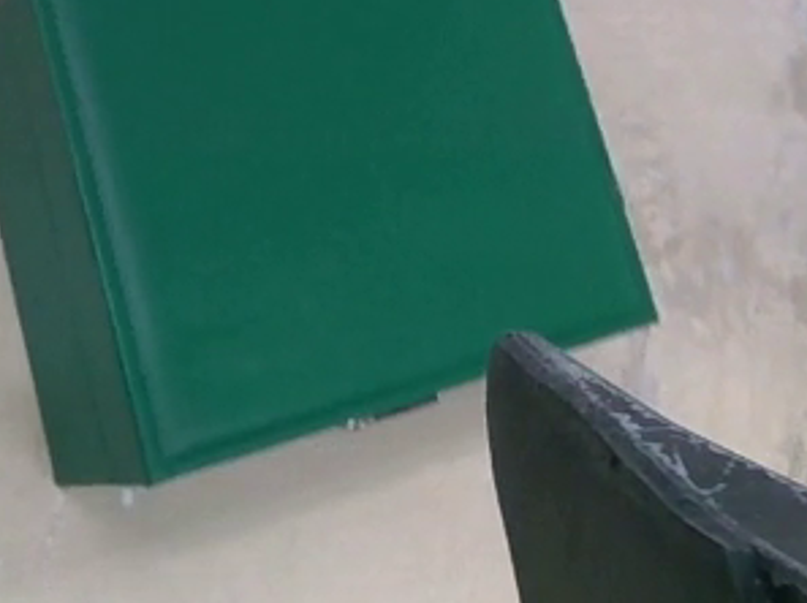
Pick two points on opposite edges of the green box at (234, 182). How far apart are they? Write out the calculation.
Real size ≈ 23.7 cm
Opposite edges: (5, 249), (582, 81)
Size in the image = sqrt((582 - 5)^2 + (249 - 81)^2) = 601 px
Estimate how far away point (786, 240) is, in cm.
64.6
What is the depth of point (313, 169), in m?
0.407
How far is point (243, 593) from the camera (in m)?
0.450
